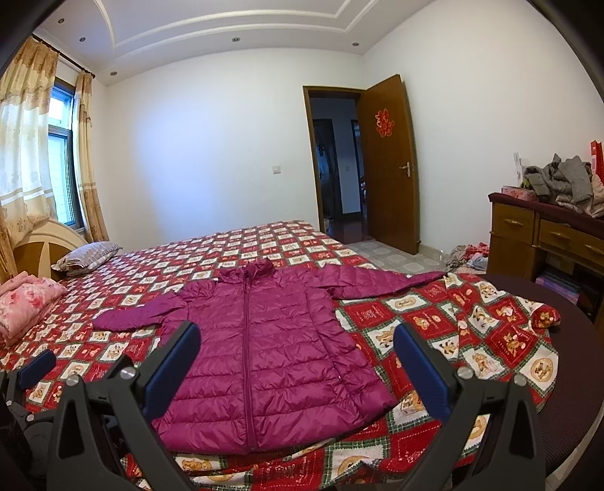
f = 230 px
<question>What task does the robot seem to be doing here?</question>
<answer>folding a purple jacket</answer>
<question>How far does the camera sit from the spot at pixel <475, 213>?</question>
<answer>around 1473 mm</answer>
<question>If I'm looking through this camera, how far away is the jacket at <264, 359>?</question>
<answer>around 394 mm</answer>
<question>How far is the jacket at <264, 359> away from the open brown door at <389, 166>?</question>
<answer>around 2611 mm</answer>
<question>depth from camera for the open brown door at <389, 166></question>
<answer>around 2396 mm</answer>
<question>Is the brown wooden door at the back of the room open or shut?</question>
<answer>The door is open.</answer>
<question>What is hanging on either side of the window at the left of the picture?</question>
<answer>curtains</answer>
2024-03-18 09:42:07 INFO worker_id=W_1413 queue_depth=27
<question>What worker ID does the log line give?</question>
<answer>W_1413</answer>
